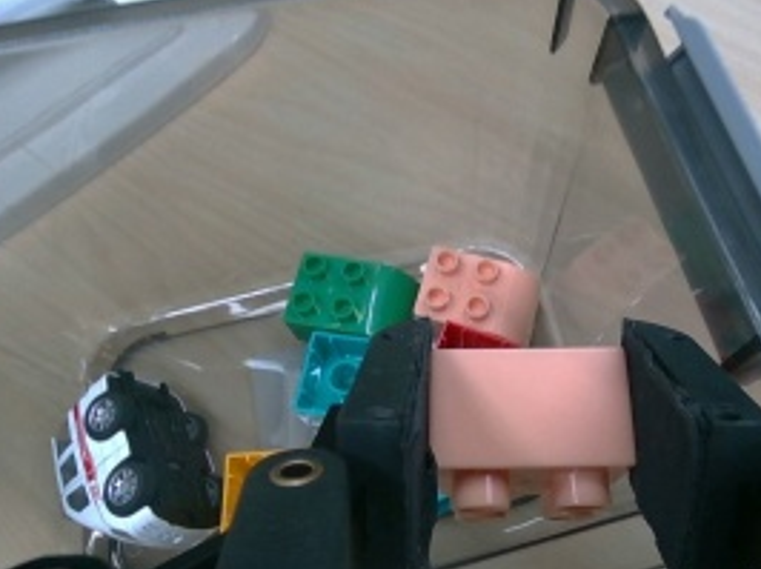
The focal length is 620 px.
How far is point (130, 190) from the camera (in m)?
0.217
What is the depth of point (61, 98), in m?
0.176
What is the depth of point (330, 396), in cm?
23.1
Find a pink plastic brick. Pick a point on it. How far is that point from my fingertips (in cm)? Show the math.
Where the fingertips would meet: pixel (522, 376), depth ≈ 11.2 cm
Pink plastic brick: pixel (476, 290), depth ≈ 24.5 cm
Ahead = object depth − fingertip depth = 24.5 − 11.2 = 13.3 cm
Right of the fingertips ≈ -0.7 cm
Down from the fingertips ≈ -2.4 cm
Distance = √(ahead² + right² + down²) = √(13.3² + (-0.7)² + (-2.4)²) = 13.5 cm
